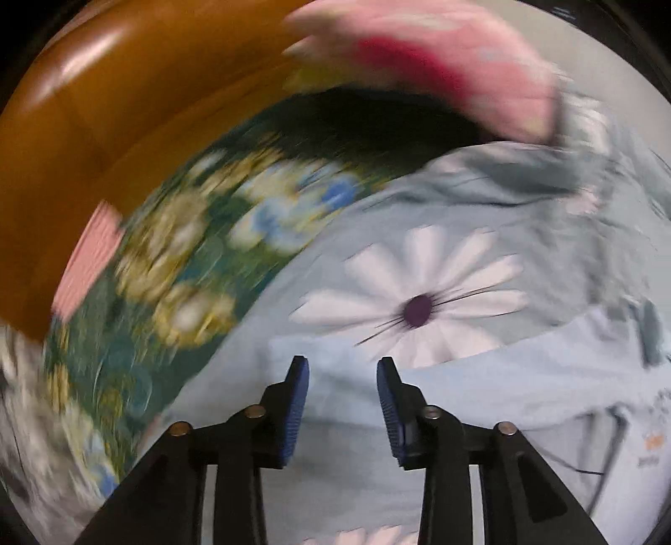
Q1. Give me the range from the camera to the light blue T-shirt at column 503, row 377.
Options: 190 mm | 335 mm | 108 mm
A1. 190 mm

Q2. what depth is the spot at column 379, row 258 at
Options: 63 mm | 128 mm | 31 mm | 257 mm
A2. 257 mm

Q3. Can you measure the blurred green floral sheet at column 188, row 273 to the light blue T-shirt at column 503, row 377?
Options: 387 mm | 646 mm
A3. 387 mm

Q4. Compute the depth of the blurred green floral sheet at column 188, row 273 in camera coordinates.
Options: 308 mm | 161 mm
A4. 308 mm

